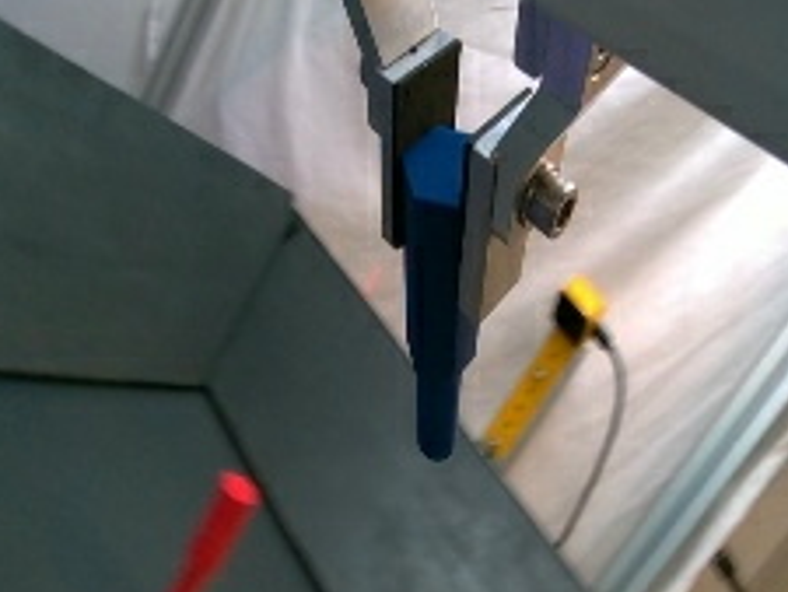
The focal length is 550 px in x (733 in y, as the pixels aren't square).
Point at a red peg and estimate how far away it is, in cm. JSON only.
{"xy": [236, 502], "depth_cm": 35.5}
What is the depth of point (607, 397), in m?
0.609
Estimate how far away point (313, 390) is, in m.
0.606
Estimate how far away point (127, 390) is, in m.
0.519
